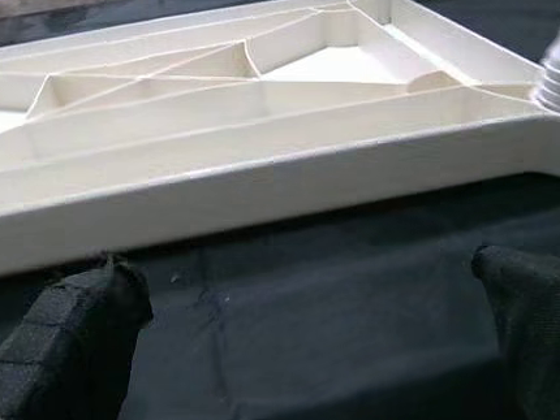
depth of the point at x=60, y=239
8.4 inches
Work out how far the point at x=193, y=190 is from the camera's viewpoint.
8.4 inches
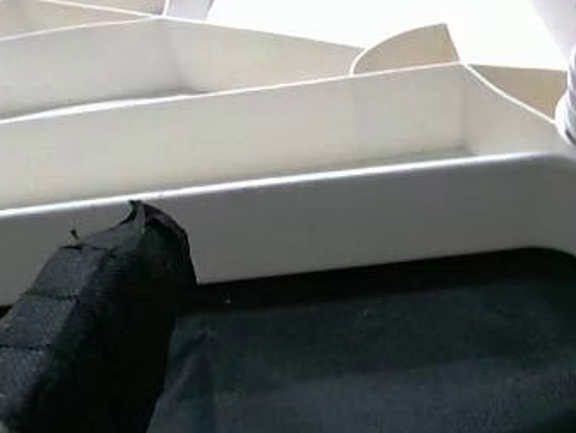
depth of the point at x=308, y=413
5.9 inches
Work out how far the point at x=443, y=430 is from the camera's viewpoint.
5.6 inches
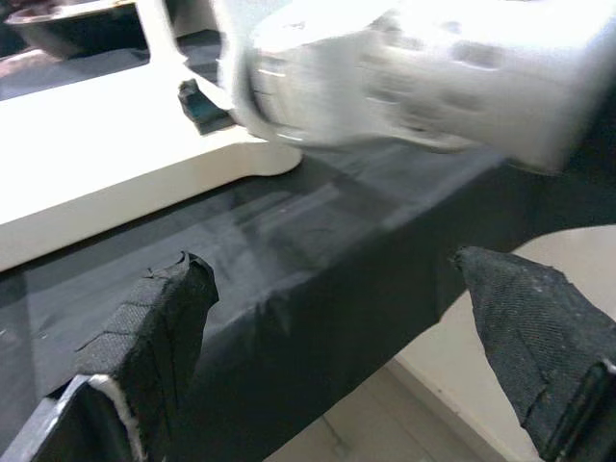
depth of the point at x=192, y=198
13.3 inches
Work out how far the point at x=598, y=252 is from the camera's viewpoint.
15.5 inches
